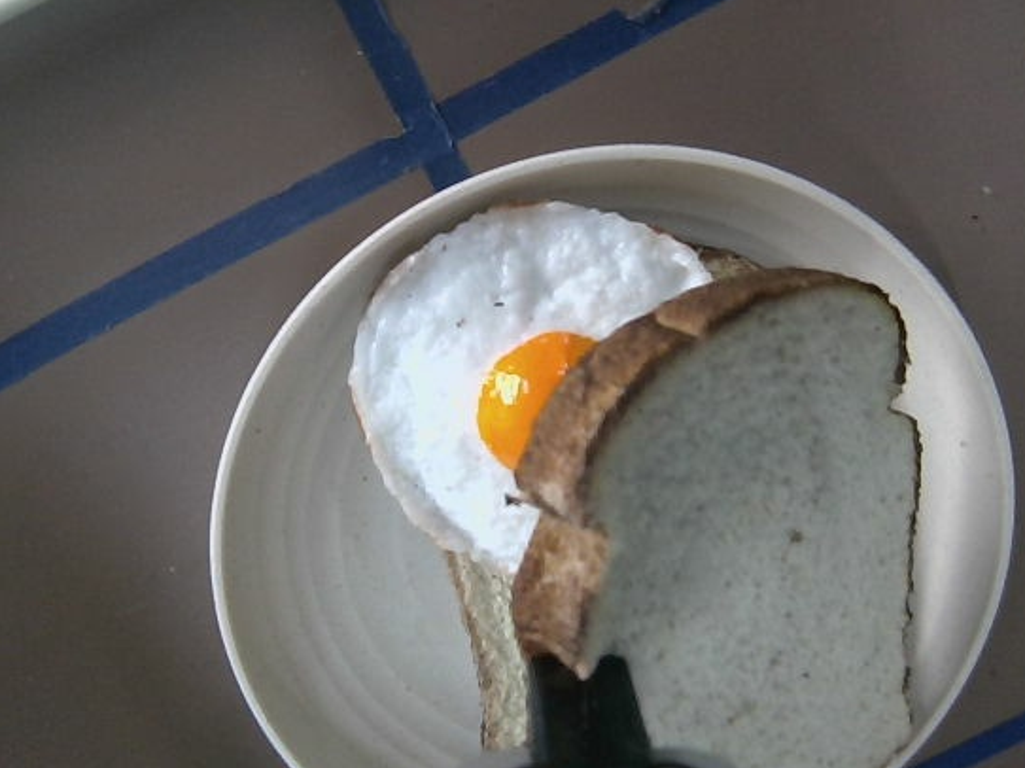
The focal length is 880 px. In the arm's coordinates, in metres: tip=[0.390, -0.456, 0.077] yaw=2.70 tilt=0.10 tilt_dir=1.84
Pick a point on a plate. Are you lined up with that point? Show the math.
Plate: pixel (311, 585)
Going straight down, the gripper lands at: (535, 546)
Offset right in the image ≈ -0.061 m
Offset up in the image ≈ -0.004 m
Image right, in the arm's axes = (cos(yaw), sin(yaw)) = (cos(2.70), sin(2.70)) = (-0.904, 0.427)
Image up, in the arm's axes = (-sin(yaw), cos(yaw)) = (-0.427, -0.904)
Move = offset right × image right + offset up × image up = -0.061 × (-0.904, 0.427) + (-0.004) × (-0.427, -0.904) = (0.057, -0.022) m
Goal = tip + move = (0.390, -0.456) + (0.057, -0.022) = (0.447, -0.478) m
Distance to move = √(0.057² + (-0.022)²) = 0.061 m
Lined up (within 0.02 m)? 0.061 ≥ 0.02, so no
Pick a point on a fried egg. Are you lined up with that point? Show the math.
Fried egg: pixel (492, 358)
Going straight down, the gripper lands at: (535, 546)
Offset right in the image ≈ -0.012 m
Offset up in the image ≈ 0.058 m
Image right, in the arm's axes = (cos(yaw), sin(yaw)) = (cos(2.70), sin(2.70)) = (-0.904, 0.427)
Image up, in the arm's axes = (-sin(yaw), cos(yaw)) = (-0.427, -0.904)
Move = offset right × image right + offset up × image up = -0.012 × (-0.904, 0.427) + 0.058 × (-0.427, -0.904) = (-0.014, -0.058) m
Goal = tip + move = (0.390, -0.456) + (-0.014, -0.058) = (0.376, -0.514) m
Distance to move = √((-0.014)² + (-0.058)²) = 0.060 m
Lined up (within 0.02 m)? 0.060 ≥ 0.02, so no
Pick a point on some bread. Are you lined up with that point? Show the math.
Bread: pixel (755, 509)
Going straight down, the gripper lands at: (535, 546)
Offset right in the image ≈ 0.033 m
Offset up in the image ≈ 0.036 m
Image right, in the arm's axes = (cos(yaw), sin(yaw)) = (cos(2.70), sin(2.70)) = (-0.904, 0.427)
Image up, in the arm's axes = (-sin(yaw), cos(yaw)) = (-0.427, -0.904)
Move = offset right × image right + offset up × image up = 0.033 × (-0.904, 0.427) + 0.036 × (-0.427, -0.904) = (-0.045, -0.018) m
Goal = tip + move = (0.390, -0.456) + (-0.045, -0.018) = (0.345, -0.474) m
Distance to move = √((-0.045)² + (-0.018)²) = 0.048 m
Lined up (within 0.02 m)? 0.048 ≥ 0.02, so no
